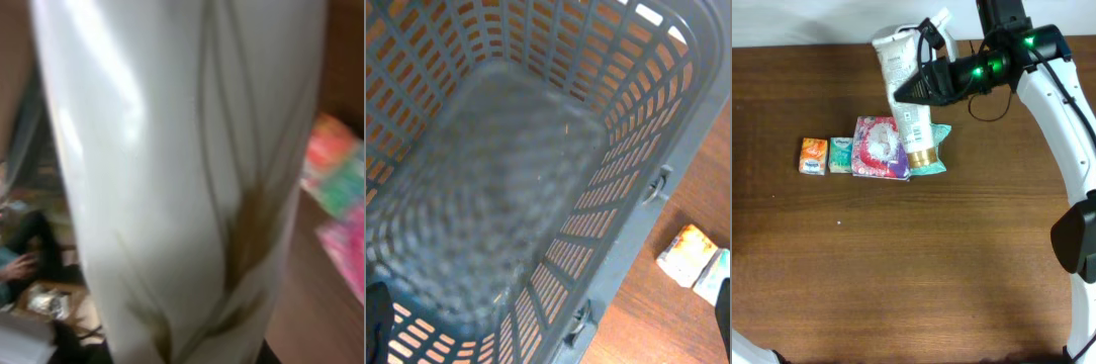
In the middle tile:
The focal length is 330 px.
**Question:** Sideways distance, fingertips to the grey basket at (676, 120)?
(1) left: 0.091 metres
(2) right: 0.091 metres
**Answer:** 2

